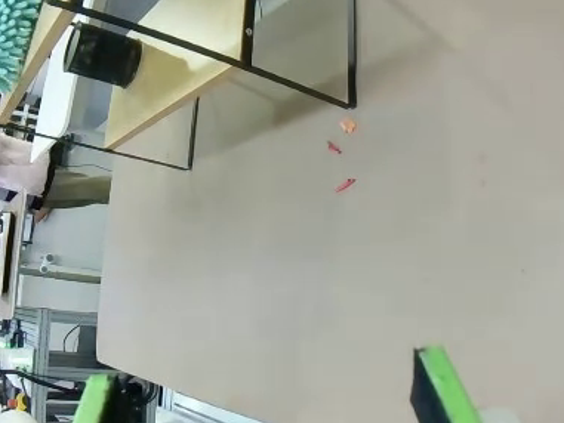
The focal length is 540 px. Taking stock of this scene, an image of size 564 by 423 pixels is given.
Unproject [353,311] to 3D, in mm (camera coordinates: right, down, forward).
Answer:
(77, 107, 563)

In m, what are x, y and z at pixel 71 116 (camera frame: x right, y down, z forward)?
(-0.804, -0.368, 1.908)

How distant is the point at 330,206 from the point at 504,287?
0.799 ft

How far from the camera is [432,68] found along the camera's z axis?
522mm

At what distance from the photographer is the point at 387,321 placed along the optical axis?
1.718 ft

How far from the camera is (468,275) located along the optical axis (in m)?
0.457

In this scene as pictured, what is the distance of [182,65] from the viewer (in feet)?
2.048

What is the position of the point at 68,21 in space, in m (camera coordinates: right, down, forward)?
(-0.192, -0.173, 0.435)

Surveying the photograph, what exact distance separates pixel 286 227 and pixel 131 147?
626 millimetres

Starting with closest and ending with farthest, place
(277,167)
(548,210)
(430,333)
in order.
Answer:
1. (548,210)
2. (430,333)
3. (277,167)

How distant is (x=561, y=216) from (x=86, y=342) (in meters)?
2.749

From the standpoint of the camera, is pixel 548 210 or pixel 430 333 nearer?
pixel 548 210

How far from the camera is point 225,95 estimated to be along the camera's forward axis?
0.857 meters

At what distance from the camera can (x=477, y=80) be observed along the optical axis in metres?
0.476

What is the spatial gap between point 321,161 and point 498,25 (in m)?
0.267

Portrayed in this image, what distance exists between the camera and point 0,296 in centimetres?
210.7

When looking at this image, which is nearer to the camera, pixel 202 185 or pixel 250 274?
pixel 250 274

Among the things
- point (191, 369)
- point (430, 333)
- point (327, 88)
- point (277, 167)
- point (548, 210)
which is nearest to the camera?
point (548, 210)

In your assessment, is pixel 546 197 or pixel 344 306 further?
pixel 344 306

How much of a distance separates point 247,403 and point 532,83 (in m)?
0.520

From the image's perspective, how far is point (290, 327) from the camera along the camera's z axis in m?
0.638

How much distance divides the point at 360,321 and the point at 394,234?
9.9cm

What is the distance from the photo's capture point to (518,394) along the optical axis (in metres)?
0.393
